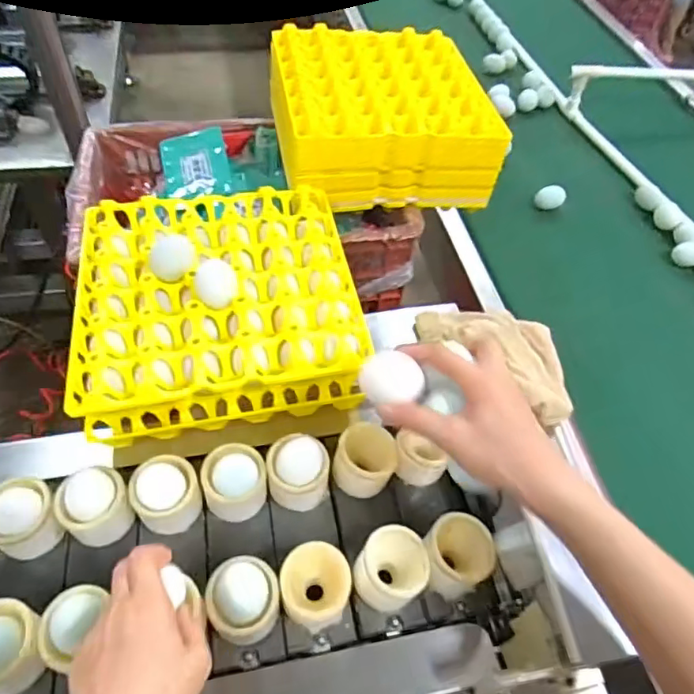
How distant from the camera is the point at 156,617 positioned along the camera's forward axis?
375mm

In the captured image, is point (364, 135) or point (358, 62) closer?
point (364, 135)

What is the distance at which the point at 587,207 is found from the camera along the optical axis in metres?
1.076

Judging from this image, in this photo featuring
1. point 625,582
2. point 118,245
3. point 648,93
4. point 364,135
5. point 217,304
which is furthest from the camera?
point 648,93

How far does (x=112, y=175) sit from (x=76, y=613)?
0.694 metres

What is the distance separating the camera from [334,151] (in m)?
0.722

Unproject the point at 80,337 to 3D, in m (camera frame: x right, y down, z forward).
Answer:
(-0.268, -0.010, 0.565)

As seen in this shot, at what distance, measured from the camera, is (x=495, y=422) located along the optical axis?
389 mm

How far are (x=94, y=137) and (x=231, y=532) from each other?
2.123ft

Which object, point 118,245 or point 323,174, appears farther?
point 323,174

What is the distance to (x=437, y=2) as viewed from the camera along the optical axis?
5.294 ft

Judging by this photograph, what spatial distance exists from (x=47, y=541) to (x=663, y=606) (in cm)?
50.7

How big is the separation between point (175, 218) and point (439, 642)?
540 millimetres

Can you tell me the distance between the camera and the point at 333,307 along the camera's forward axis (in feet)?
1.961

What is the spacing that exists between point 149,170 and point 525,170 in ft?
2.375

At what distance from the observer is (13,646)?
43.1 centimetres

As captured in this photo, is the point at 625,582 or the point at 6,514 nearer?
the point at 625,582

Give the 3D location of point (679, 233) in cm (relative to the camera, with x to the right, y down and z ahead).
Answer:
(61.3, -20.9, 103.8)

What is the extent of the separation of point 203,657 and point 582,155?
1155 millimetres

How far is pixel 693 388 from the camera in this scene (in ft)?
2.885

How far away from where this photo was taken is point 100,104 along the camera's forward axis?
4.740 feet

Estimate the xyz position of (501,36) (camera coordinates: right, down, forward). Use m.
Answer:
(0.398, -0.799, 1.449)

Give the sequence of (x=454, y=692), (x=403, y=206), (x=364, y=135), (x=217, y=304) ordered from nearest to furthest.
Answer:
(x=454, y=692) < (x=217, y=304) < (x=364, y=135) < (x=403, y=206)
